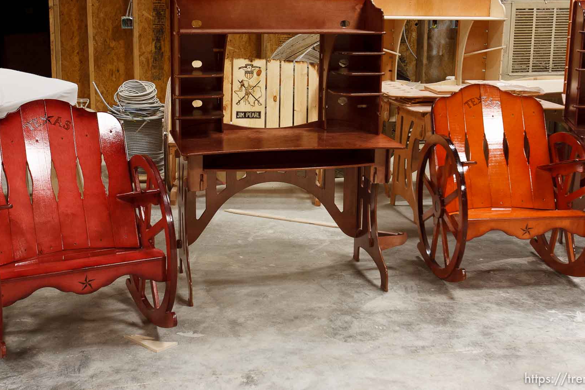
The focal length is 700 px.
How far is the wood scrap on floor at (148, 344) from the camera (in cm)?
354.7
